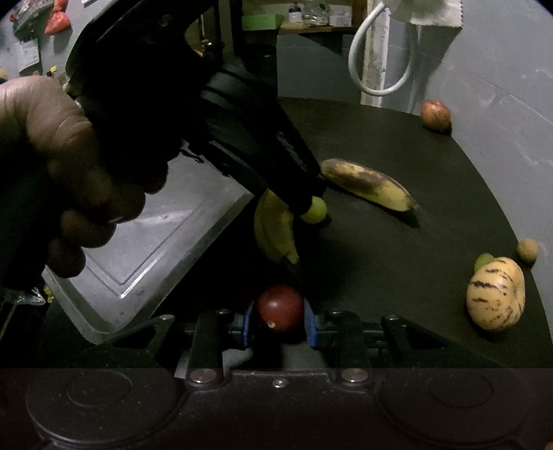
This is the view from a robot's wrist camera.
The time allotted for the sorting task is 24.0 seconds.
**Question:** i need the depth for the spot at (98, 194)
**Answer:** roughly 88 millimeters

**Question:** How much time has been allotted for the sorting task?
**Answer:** 24.0 seconds

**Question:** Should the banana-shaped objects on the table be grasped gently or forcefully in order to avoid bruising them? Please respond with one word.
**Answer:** Gently

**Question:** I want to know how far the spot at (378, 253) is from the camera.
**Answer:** roughly 206 millimeters

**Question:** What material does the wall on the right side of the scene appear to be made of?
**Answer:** The wall appears to be made of painted masonry blocks.

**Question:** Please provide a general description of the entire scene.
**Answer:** A dark tabletop holds several items resembling fruit and vegetables, including banana-shaped objects and a pale yellow item with dark markings. A grey tray lies on the left, where a hand grips a dark device, and a round red object is positioned between the gripper's jaws in the foreground. A pale wall borders the table on the right, and assorted items are visible in the background.

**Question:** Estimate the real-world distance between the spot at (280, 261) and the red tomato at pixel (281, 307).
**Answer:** roughly 58 millimeters

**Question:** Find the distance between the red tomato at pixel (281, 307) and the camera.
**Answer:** roughly 130 millimeters

